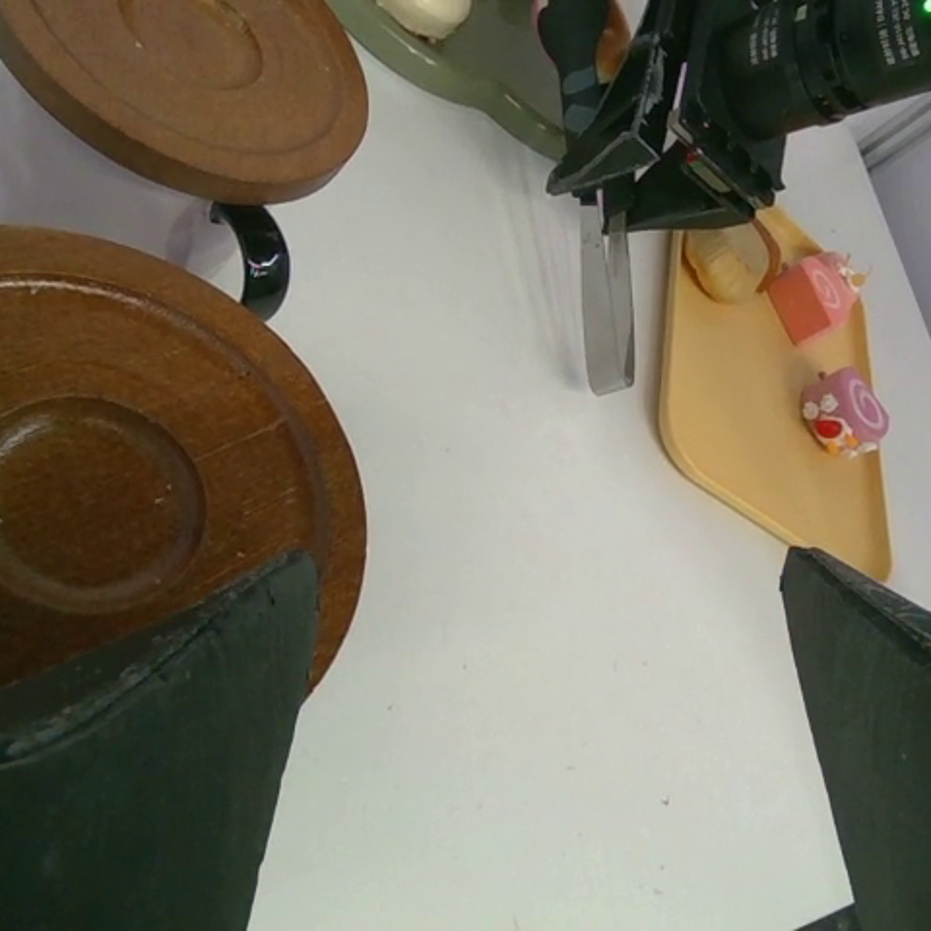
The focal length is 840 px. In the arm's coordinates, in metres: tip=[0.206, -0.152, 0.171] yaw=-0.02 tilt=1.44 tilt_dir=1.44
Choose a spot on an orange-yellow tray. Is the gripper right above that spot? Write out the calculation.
Orange-yellow tray: pixel (739, 445)
Going straight down, the gripper lands at: (209, 731)
Error right in the picture ≈ 0.288 m
Error up in the picture ≈ 0.212 m
Picture right, in the arm's axes = (cos(yaw), sin(yaw)) = (cos(-0.02), sin(-0.02)) = (1.000, -0.020)
Picture up, in the arm's axes = (-sin(yaw), cos(yaw)) = (0.020, 1.000)
Move = error right × picture right + error up × picture up = 0.288 × (1.000, -0.020) + 0.212 × (0.020, 1.000) = (0.292, 0.206) m
Target = tip + move = (0.206, -0.152) + (0.292, 0.206) = (0.498, 0.054) m
Length of the move = √(0.292² + 0.206²) = 0.357 m
Lined up (within 0.02 m)? 0.357 ≥ 0.02, so no
